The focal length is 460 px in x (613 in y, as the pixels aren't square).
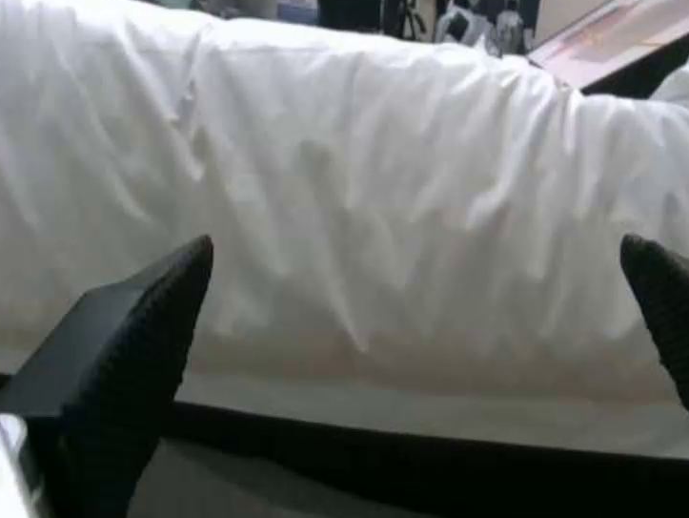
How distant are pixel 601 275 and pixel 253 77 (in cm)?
30.7

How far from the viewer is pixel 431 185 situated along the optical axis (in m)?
0.37

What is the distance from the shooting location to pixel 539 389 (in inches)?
13.80

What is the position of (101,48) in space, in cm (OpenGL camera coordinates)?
(-22.1, 14.5, -43.3)

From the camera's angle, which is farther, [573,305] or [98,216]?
[98,216]

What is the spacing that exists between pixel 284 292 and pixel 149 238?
0.442 ft

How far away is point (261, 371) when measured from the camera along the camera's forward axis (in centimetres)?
43.0

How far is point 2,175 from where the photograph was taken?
1.509 feet

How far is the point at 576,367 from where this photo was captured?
1.108 feet

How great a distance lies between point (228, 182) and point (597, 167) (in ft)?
0.99

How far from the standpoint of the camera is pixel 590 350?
0.33 meters

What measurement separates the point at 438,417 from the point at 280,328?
0.484 ft

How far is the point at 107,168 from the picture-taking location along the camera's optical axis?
43.6cm

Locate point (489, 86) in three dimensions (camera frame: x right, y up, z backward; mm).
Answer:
(119, 106, -370)

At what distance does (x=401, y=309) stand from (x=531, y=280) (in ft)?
0.34

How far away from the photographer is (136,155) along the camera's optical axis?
42.8 cm

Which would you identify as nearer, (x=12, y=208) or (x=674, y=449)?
(x=674, y=449)

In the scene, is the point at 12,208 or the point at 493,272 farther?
the point at 12,208

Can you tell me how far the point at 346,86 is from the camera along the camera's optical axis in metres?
0.39

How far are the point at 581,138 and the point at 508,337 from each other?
0.13m

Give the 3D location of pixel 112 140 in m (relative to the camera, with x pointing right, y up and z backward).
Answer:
(-0.209, 0.081, -0.432)
